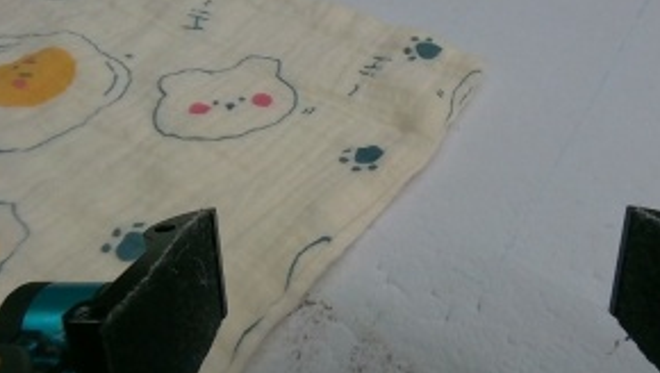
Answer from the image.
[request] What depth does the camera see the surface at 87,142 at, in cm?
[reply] 18.7 cm
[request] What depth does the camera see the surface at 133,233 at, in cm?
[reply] 16.0 cm
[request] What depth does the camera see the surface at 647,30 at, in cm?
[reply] 22.6 cm
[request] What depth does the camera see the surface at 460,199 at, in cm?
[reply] 16.5 cm
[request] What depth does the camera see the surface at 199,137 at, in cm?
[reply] 18.6 cm
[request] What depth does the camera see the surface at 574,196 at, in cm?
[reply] 16.4 cm
